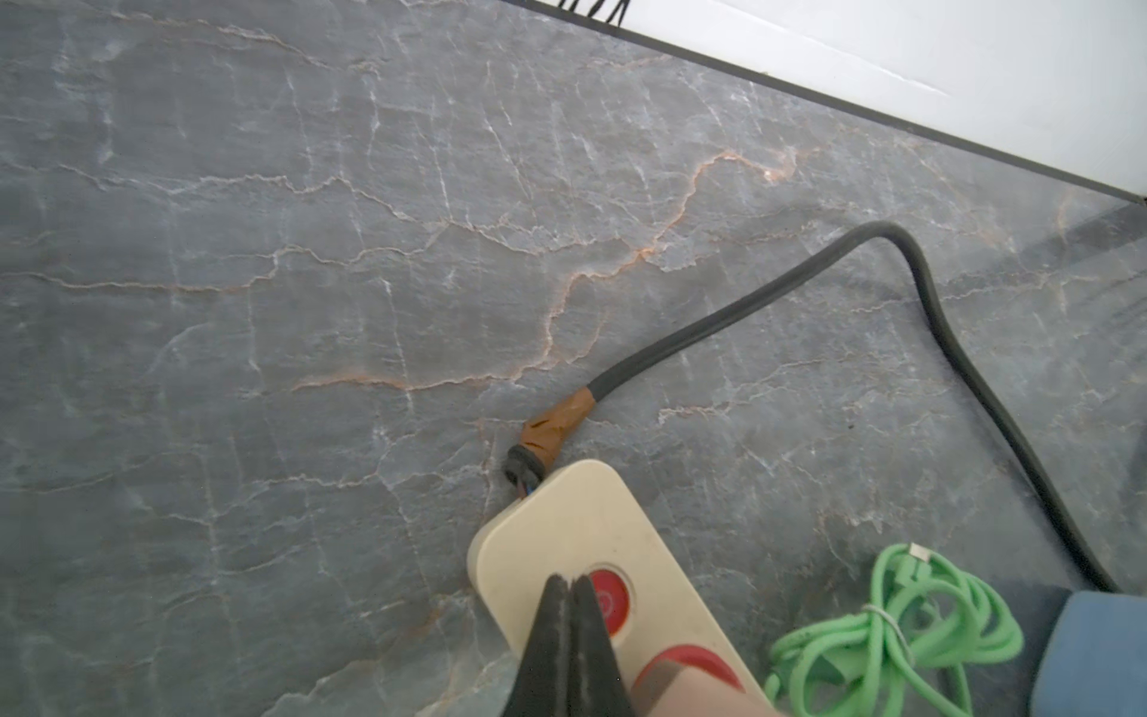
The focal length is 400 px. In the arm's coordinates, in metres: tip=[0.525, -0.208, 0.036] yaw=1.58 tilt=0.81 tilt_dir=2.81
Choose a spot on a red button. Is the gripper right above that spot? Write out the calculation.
Red button: pixel (607, 581)
Where the gripper would land: (532, 564)
Gap right in the picture ~ 0.012 m
Gap up in the picture ~ 0.000 m
Picture right, in the arm's axes = (cos(yaw), sin(yaw)) = (cos(1.58), sin(1.58)) = (-0.009, 1.000)
Picture up, in the arm's axes = (-sin(yaw), cos(yaw)) = (-1.000, -0.009)
Move = gap right * picture right + gap up * picture up = 0.012 * (-0.009, 1.000) + 0.000 * (-1.000, -0.009) = (0.000, 0.012) m
New position = tip + move = (0.525, -0.208) + (0.000, 0.012) = (0.525, -0.196) m
Distance to move = sqrt(0.000**2 + 0.012**2) = 0.012 m
Lined up (within 0.02 m)? 0.012 < 0.02, so yes
